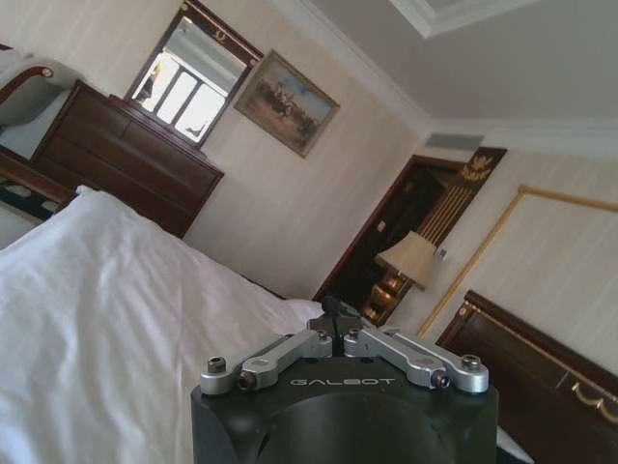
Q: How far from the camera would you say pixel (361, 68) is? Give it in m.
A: About 3.61 m
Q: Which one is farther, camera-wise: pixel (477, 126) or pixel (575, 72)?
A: Pixel (477, 126)
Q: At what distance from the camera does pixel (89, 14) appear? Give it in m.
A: About 2.85 m
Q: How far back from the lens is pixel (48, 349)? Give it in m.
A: About 0.62 m
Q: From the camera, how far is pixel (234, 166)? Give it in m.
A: About 3.50 m
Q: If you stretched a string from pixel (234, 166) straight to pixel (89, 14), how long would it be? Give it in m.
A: About 1.56 m
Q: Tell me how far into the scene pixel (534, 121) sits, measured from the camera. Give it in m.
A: About 2.77 m
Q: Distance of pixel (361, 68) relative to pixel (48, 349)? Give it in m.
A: About 3.60 m
